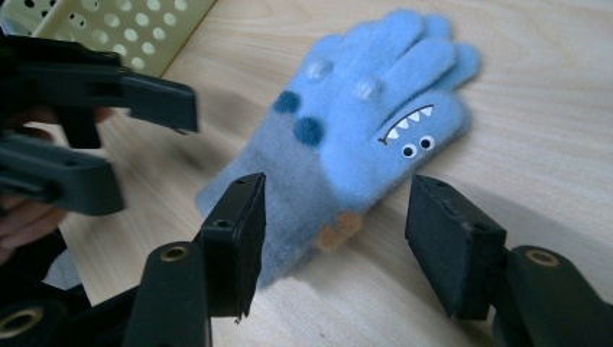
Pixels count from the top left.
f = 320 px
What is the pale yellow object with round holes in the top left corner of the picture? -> A perforated plastic basket
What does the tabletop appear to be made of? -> Light-coloured wood or wood-effect laminate
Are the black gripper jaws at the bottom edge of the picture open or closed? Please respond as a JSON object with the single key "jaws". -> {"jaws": "open"}
Estimate the distance between the camera and the surface at x=480, y=51. (in centimetres) Digits only. -> 13.8
